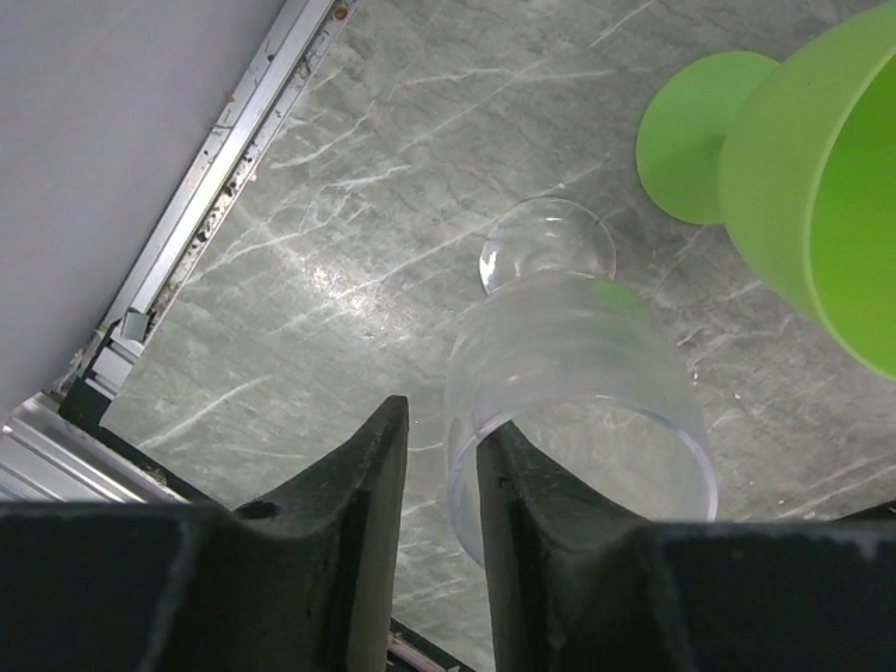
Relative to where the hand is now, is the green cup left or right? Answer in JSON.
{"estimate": "right"}
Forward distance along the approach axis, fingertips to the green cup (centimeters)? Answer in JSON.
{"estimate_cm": 2.7}
